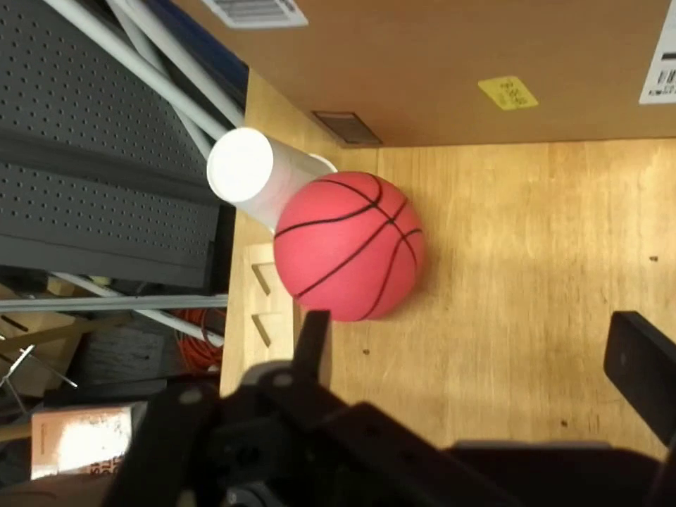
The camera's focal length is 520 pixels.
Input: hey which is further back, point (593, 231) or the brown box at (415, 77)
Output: point (593, 231)
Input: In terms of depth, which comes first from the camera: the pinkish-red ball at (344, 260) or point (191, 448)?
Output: point (191, 448)
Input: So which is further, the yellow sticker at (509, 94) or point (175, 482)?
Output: the yellow sticker at (509, 94)
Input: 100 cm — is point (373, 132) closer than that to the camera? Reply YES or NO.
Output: YES
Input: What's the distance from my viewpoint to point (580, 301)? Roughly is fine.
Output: 39 cm
